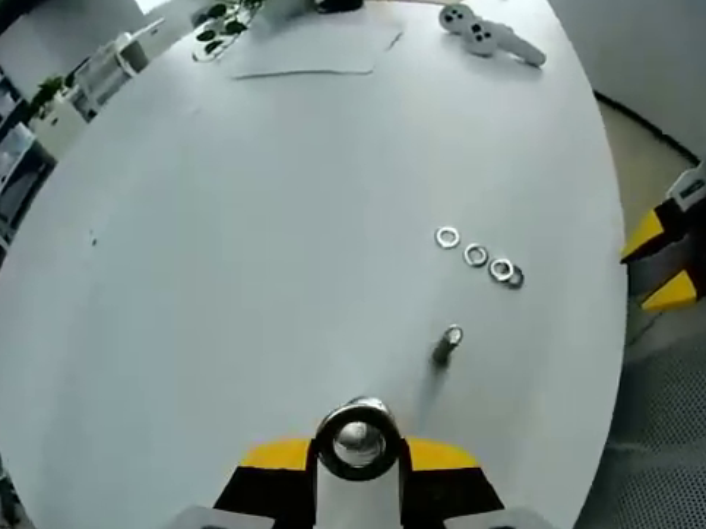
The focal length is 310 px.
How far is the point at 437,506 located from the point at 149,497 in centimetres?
26.6

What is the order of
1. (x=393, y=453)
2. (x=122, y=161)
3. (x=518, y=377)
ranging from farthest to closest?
(x=122, y=161), (x=518, y=377), (x=393, y=453)

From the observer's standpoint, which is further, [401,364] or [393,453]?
[401,364]

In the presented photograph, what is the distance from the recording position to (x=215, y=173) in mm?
315

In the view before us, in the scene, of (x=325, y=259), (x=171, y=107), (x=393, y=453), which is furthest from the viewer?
(x=171, y=107)

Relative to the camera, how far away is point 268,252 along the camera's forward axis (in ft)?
0.831

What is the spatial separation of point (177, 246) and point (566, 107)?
49.9 cm

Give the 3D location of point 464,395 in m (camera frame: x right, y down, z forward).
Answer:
(0.074, 0.084, 0.181)

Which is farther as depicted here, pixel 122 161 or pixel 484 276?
pixel 122 161

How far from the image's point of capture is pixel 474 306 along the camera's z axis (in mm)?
207

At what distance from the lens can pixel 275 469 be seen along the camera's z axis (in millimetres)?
73

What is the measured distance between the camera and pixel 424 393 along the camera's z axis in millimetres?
185

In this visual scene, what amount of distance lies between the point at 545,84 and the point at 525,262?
1.066 feet

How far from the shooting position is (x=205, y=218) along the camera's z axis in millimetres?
286

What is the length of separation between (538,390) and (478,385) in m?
0.046

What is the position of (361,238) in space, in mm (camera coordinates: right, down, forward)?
(7, -20, 245)

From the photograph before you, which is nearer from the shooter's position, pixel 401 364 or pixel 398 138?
pixel 401 364

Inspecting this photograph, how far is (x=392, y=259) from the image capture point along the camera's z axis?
23.3 centimetres

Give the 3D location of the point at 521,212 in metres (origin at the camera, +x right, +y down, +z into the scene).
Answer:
(0.144, -0.048, 0.237)

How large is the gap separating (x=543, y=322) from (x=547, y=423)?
7.3 cm

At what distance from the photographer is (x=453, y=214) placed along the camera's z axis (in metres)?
0.244

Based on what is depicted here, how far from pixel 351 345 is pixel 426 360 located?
0.052 metres

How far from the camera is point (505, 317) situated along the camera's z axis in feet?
0.655
